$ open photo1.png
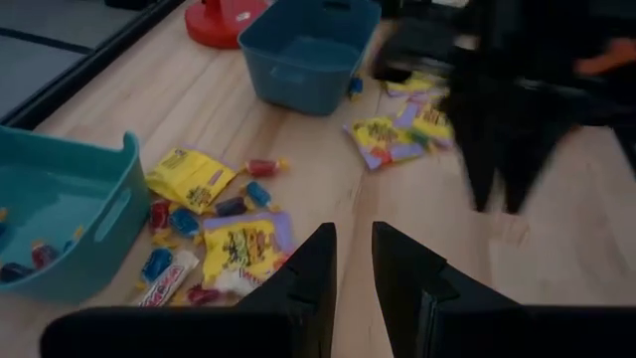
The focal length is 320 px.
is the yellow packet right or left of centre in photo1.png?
Left
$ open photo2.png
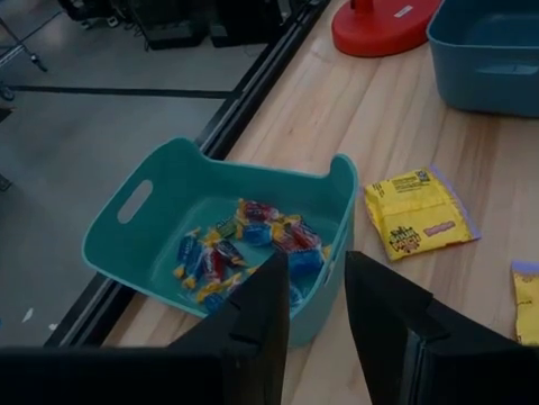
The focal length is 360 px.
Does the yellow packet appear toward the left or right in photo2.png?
Right
